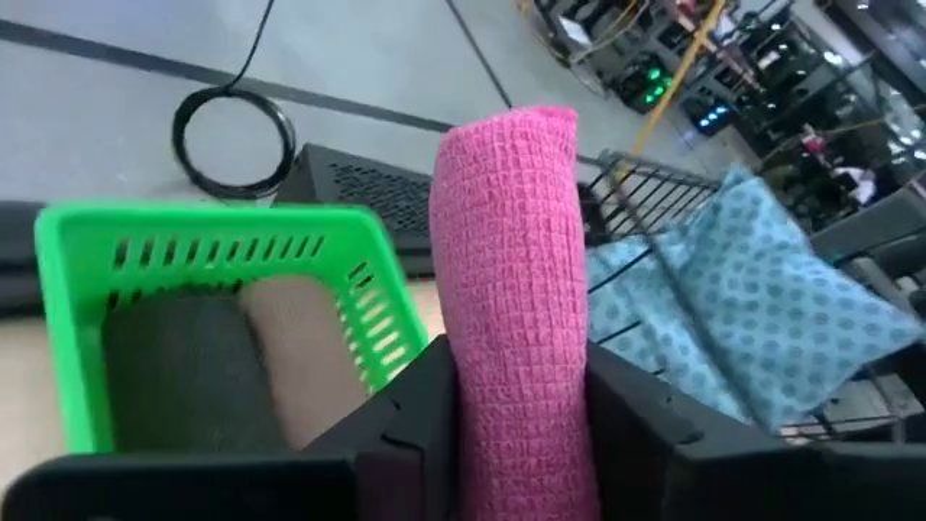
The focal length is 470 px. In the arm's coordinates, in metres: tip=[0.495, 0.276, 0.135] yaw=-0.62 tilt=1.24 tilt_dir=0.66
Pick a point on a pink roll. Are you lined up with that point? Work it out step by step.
Pink roll: pixel (510, 275)
Where the gripper would land if it went straight down: (510, 347)
Offset right in the picture ≈ -0.020 m
Offset up in the picture ≈ -0.005 m (measured parallel to the ground, though from here the point appears above the landing spot)
Picture right, in the arm's axes = (cos(yaw), sin(yaw)) = (cos(-0.62), sin(-0.62)) = (0.814, -0.581)
Picture up, in the arm's axes = (-sin(yaw), cos(yaw)) = (0.581, 0.814)
Move = offset right × picture right + offset up × picture up = -0.020 × (0.814, -0.581) + (-0.005) × (0.581, 0.814) = (-0.019, 0.008) m
Goal = tip + move = (0.495, 0.276) + (-0.019, 0.008) = (0.476, 0.284) m
Length of the move = √((-0.019)² + 0.008²) = 0.021 m
Lined up (within 0.02 m)? 0.021 ≥ 0.02, so no
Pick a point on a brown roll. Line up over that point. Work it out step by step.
Brown roll: pixel (313, 348)
Where the gripper would land if it went straight down: (510, 347)
Offset right in the picture ≈ -0.014 m
Offset up in the picture ≈ 0.043 m
Picture right, in the arm's axes = (cos(yaw), sin(yaw)) = (cos(-0.62), sin(-0.62)) = (0.814, -0.581)
Picture up, in the arm's axes = (-sin(yaw), cos(yaw)) = (0.581, 0.814)
Move = offset right × picture right + offset up × picture up = -0.014 × (0.814, -0.581) + 0.043 × (0.581, 0.814) = (0.014, 0.043) m
Goal = tip + move = (0.495, 0.276) + (0.014, 0.043) = (0.509, 0.319) m
Length of the move = √(0.014² + 0.043²) = 0.045 m
Lined up already (within 0.02 m)? 0.045 ≥ 0.02, so no
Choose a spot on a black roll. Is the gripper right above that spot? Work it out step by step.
Black roll: pixel (183, 378)
Where the gripper would land if it went straight down: (510, 347)
Offset right in the picture ≈ -0.053 m
Offset up in the picture ≈ 0.015 m (measured parallel to the ground, though from here the point appears below the landing spot)
Picture right, in the arm's axes = (cos(yaw), sin(yaw)) = (cos(-0.62), sin(-0.62)) = (0.814, -0.581)
Picture up, in the arm's axes = (-sin(yaw), cos(yaw)) = (0.581, 0.814)
Move = offset right × picture right + offset up × picture up = -0.053 × (0.814, -0.581) + 0.015 × (0.581, 0.814) = (-0.034, 0.043) m
Goal = tip + move = (0.495, 0.276) + (-0.034, 0.043) = (0.461, 0.319) m
Length of the move = √((-0.034)² + 0.043²) = 0.055 m
Lined up (within 0.02 m)? 0.055 ≥ 0.02, so no
